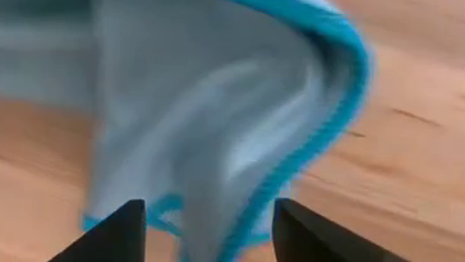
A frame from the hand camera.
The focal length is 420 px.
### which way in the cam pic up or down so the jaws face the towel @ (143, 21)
Up

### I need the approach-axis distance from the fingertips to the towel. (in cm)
Approx. 6.2 cm

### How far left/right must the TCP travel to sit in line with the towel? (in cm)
Left: 2.1 cm

